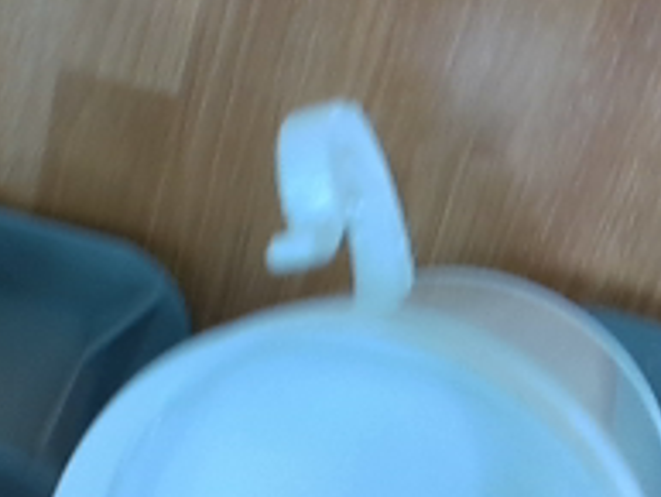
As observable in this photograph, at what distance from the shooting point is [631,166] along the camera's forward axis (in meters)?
0.234

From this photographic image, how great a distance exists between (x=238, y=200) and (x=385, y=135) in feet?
0.121

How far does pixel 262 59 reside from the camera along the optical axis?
0.747 feet

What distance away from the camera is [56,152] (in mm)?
236

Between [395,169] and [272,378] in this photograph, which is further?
[395,169]

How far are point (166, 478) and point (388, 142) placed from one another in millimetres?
128

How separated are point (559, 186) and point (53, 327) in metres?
0.116

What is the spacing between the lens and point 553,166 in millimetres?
235

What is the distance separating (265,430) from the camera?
0.392 ft

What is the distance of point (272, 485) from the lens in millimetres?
121

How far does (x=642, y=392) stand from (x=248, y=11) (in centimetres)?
11.8

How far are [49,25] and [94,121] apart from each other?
0.91 inches

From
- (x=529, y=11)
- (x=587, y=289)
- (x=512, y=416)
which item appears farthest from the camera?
(x=587, y=289)

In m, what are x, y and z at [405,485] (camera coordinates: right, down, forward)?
(0.008, 0.026, 0.119)

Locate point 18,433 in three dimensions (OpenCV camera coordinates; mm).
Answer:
(-56, 33, 187)

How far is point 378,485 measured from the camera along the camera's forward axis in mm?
120

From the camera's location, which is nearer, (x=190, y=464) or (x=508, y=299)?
(x=190, y=464)

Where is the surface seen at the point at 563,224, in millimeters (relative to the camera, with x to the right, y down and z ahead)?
(52, -5, 240)

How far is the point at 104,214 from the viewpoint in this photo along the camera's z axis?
242 millimetres

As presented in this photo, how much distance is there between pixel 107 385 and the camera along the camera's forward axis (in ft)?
0.765

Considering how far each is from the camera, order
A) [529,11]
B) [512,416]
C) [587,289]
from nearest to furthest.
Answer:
1. [512,416]
2. [529,11]
3. [587,289]

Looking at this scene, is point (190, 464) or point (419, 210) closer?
point (190, 464)

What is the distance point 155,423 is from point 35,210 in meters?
0.136
